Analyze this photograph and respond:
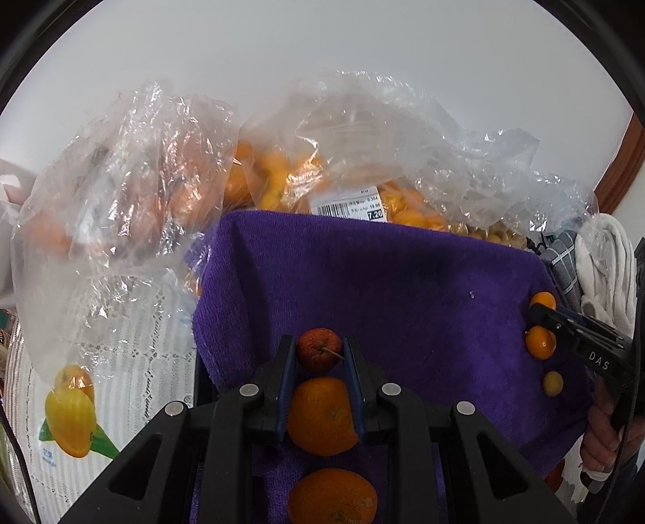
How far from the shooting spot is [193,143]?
0.138m

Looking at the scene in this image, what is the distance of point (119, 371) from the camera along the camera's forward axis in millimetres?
107

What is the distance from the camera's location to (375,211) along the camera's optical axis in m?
0.187

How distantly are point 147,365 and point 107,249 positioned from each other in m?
0.086

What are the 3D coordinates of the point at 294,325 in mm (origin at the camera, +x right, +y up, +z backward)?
(-15, -28, -146)

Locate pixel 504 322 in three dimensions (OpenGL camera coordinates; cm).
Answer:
(17.2, -4.0, -18.1)

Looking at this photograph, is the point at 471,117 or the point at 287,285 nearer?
the point at 287,285

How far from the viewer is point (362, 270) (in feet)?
0.560

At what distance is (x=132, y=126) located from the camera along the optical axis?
11.1 cm

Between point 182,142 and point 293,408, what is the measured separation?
0.578ft

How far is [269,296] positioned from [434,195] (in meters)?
0.167

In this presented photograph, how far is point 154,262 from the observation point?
0.127 meters

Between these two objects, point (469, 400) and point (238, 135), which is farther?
point (238, 135)

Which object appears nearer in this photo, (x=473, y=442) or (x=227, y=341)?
(x=473, y=442)

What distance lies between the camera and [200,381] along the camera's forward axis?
91 millimetres

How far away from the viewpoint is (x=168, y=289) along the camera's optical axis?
145 millimetres

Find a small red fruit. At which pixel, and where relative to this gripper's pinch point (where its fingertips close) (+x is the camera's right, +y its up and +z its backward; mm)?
(319, 350), offset (1, 2, 19)

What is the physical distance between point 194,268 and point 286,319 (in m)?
0.062
